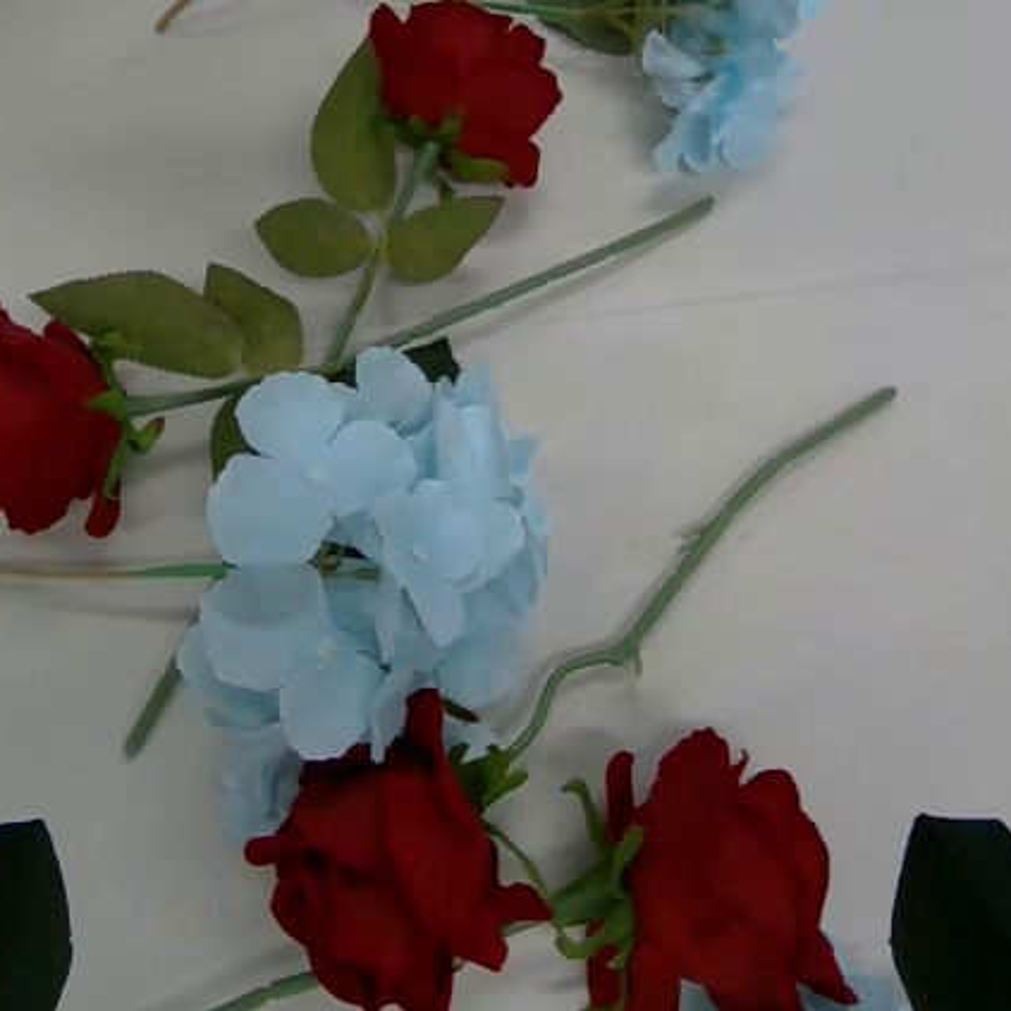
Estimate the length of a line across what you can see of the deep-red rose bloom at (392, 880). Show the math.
Real size ≈ 6.4 cm
Opposite edges: (299, 942), (481, 822)
Size in the image = sqrt((481 - 299)^2 + (942 - 822)^2) = 218 px
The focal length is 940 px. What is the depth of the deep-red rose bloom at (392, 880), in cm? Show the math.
Depth = focal length * real size / size in the image = 940 * 6.4 / 218 = 27.6 cm
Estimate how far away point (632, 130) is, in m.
0.46
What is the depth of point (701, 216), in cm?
43.4
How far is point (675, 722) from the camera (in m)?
0.35
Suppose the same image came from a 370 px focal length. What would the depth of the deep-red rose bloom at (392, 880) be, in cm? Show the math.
Depth = focal length * real size / size in the image = 370 * 6.4 / 218 = 10.9 cm
